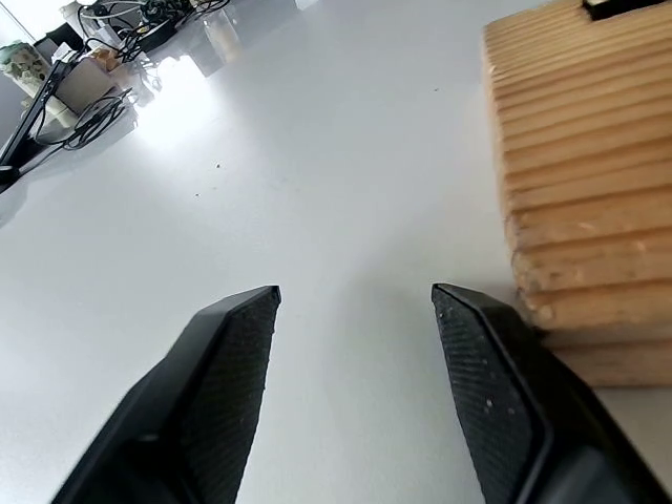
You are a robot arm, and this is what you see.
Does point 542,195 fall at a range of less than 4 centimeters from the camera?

No

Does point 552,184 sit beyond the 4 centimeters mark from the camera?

Yes

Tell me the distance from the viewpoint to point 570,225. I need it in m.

0.078 meters, roughly.

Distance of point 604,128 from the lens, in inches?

3.6 inches.

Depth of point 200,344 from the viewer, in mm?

Roughly 64 millimeters from the viewpoint.

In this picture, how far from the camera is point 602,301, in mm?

The camera is 67 millimeters from point 602,301.

